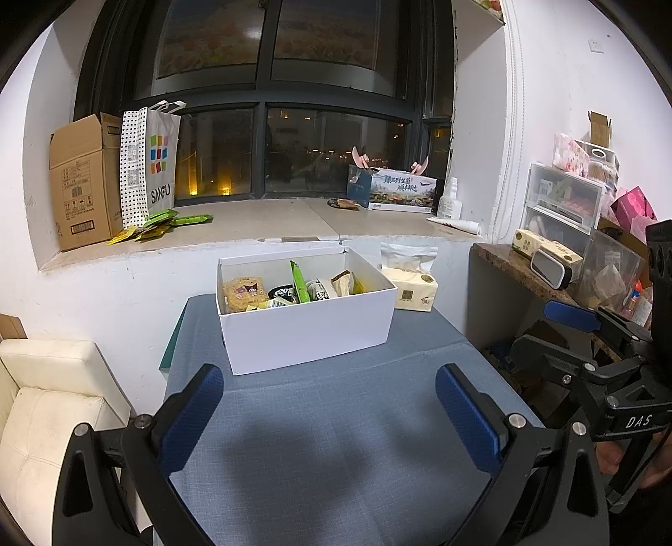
Check whether the distance from the camera to the white shopping bag at (158, 168) is below 21 inches. no
Could you estimate how far the blue tablecloth at (336, 420) is from the camera? Roughly is fine. Spell it out. thirteen inches
If I'm looking through this camera, how far away is pixel (289, 283)? Roughly is fine. Spell it out. twenty-two inches
I'm trying to figure out if pixel (354, 137) or pixel (143, 251) is closer to the camera. Which? pixel (143, 251)
Based on this photo, what's the distance between pixel (143, 251) and the white shopping bag at (158, 168)? Roughly is fine. Spell it out. seventeen inches
Give me the range from the camera to pixel (411, 187). Roughly is fine. Spell it out. thirty-six inches
I'd like the distance from the camera to pixel (278, 330). Roughly is fine. Spell it out. fourteen inches
Tell me: pixel (400, 165) or pixel (191, 476), which is nearer the camera? pixel (191, 476)
